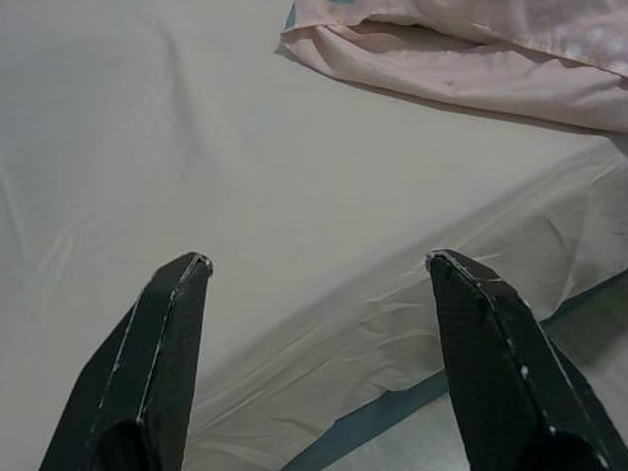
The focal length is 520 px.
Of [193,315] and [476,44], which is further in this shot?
[476,44]

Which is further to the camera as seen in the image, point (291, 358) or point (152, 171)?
point (152, 171)

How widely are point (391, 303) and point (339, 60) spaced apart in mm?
277

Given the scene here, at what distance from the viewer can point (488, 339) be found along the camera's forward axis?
0.09 meters

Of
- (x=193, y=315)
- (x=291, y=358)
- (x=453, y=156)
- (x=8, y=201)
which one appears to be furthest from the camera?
(x=8, y=201)

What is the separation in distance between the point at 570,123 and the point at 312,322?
317 mm

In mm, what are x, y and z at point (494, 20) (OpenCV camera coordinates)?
(184, -219, 526)

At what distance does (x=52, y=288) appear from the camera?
0.50m

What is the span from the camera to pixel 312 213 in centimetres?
48.6

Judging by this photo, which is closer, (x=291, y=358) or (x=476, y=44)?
(x=291, y=358)

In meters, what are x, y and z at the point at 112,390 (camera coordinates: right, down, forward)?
(-0.028, 0.022, 0.071)

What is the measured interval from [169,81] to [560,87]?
0.44 m

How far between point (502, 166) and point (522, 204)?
0.04 meters

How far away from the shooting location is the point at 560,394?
0.07 m

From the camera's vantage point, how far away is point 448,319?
0.10 metres

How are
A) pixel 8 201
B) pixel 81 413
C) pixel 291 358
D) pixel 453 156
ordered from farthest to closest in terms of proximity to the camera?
pixel 8 201, pixel 453 156, pixel 291 358, pixel 81 413

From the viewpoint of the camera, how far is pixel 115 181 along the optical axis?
1.821 feet

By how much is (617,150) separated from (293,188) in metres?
0.32

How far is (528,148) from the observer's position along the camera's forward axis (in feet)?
1.65

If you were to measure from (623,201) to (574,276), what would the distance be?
3.80 inches

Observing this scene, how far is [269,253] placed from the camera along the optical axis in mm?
469

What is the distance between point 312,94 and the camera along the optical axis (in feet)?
1.88

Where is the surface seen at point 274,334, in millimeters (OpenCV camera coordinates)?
(-34, 84, 438)
